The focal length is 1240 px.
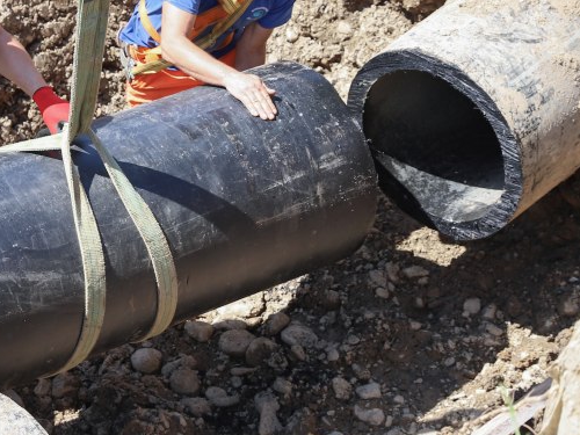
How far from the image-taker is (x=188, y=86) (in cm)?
481

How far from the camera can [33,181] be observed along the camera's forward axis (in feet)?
12.1

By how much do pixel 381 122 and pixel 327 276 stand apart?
70 centimetres

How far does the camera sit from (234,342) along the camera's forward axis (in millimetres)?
4806

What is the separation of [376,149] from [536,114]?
27.8 inches

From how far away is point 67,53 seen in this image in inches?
227

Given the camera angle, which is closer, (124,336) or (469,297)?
(124,336)

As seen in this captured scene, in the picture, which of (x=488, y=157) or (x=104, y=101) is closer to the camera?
(x=488, y=157)

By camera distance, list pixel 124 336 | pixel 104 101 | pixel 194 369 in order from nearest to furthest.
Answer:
pixel 124 336 → pixel 194 369 → pixel 104 101

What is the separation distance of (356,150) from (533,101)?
592 mm

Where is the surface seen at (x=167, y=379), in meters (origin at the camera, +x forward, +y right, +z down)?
(4.71, -0.47, 0.62)

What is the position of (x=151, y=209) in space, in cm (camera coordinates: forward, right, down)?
(382, -43, -3)

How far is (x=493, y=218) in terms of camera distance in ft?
14.2

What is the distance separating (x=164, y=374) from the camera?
4.74m

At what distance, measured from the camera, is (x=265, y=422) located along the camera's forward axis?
14.5 feet

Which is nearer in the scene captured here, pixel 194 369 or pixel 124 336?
pixel 124 336

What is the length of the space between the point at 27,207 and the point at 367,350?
1.63 m

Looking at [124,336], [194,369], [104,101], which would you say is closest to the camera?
[124,336]

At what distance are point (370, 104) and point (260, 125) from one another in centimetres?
65

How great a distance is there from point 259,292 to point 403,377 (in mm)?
616

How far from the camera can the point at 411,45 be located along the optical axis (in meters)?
4.24

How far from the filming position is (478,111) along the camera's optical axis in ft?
16.0

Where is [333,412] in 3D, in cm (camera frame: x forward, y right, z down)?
(453, 15, 70)
